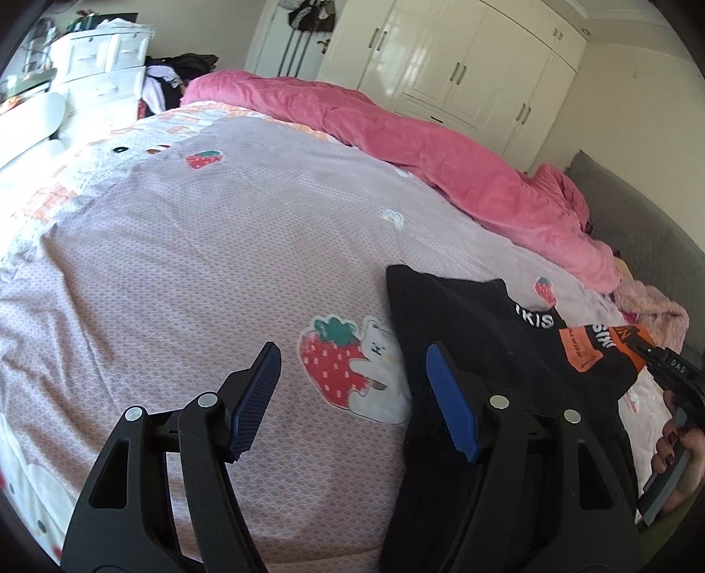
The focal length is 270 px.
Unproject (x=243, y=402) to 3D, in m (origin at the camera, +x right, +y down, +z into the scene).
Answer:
(-0.034, 0.038, 0.073)

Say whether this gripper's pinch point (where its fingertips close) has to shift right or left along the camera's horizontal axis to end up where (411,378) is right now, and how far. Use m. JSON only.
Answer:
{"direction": "right", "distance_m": 0.042}

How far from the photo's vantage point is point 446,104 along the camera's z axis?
207.0cm

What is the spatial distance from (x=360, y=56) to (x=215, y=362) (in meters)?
2.661

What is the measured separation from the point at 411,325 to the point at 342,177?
0.867ft

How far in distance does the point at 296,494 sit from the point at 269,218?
23.7 cm

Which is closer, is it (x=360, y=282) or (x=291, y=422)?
(x=291, y=422)

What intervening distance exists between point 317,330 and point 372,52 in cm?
262.3

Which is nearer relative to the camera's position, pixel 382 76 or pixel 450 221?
pixel 450 221

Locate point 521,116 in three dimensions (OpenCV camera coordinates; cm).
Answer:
(172.3, -167.3, 197.9)

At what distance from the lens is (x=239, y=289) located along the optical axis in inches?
7.55

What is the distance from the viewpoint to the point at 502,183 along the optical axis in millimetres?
492

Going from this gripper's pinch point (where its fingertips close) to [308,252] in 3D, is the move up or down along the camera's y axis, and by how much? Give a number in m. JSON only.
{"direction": "up", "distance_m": 0.060}

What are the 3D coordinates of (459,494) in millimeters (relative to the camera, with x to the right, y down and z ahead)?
(65, 130, 117)

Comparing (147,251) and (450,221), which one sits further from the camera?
(450,221)

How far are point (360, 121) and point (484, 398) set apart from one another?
0.631 m

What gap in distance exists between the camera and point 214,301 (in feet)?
0.575

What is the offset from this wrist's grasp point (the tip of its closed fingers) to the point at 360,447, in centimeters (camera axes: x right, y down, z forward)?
(0.5, 6.2, 0.7)

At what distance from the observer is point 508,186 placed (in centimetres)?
49.1

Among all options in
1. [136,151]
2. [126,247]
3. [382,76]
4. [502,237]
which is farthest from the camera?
[382,76]

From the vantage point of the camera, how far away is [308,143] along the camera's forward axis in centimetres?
44.7

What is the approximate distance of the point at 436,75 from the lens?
1.883 metres

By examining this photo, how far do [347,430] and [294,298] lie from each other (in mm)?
107

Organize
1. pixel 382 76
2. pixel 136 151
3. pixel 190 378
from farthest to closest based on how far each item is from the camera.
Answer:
1. pixel 382 76
2. pixel 136 151
3. pixel 190 378

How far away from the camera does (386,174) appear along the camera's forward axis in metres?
0.460

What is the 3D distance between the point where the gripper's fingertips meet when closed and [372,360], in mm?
66

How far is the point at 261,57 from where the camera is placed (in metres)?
2.208
